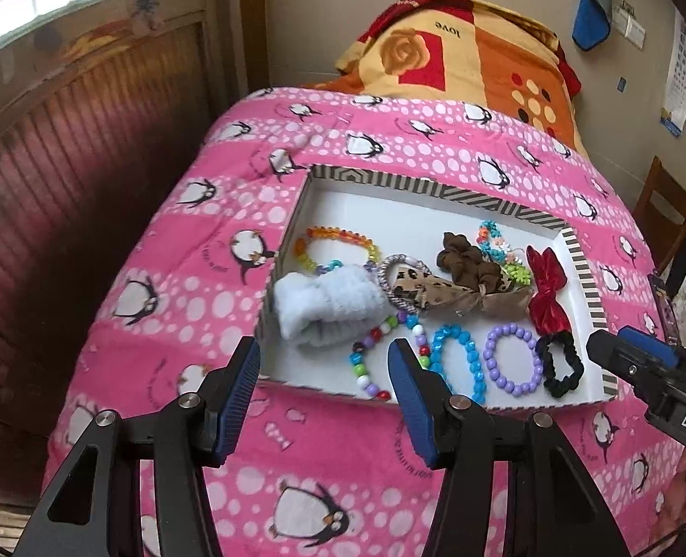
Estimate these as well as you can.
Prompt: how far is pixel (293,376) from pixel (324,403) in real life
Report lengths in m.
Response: 0.030 m

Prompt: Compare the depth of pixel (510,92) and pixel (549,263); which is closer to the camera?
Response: pixel (549,263)

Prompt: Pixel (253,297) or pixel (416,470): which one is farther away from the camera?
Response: pixel (253,297)

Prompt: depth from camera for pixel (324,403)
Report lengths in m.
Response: 0.199 m

